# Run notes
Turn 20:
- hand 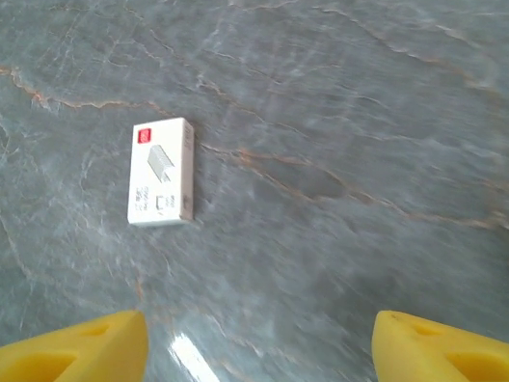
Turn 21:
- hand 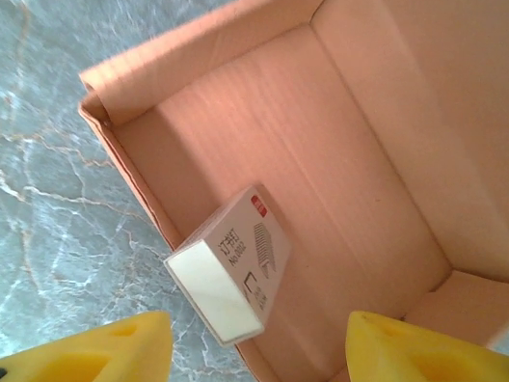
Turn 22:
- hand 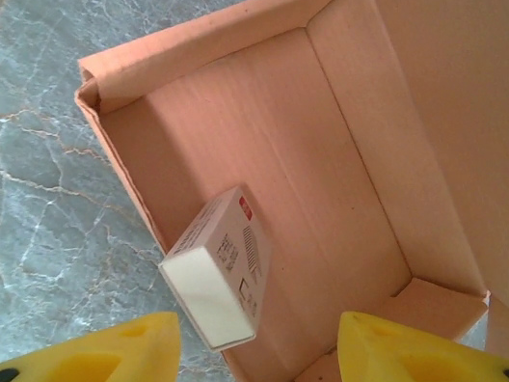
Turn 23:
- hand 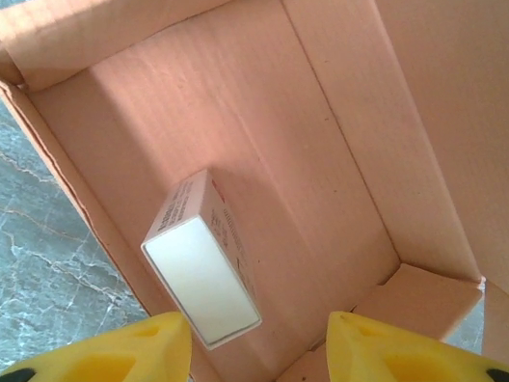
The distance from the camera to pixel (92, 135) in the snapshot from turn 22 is 13.5 cm.
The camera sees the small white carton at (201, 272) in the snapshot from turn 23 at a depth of 8.4 cm.
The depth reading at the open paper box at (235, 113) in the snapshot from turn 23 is 14.5 cm.
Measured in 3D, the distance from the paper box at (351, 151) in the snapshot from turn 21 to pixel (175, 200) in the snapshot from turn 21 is 8.3 cm.
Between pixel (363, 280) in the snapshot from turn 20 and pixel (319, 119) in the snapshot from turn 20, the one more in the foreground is pixel (363, 280) in the snapshot from turn 20.
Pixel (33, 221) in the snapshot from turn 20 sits 23.1 cm from the camera.
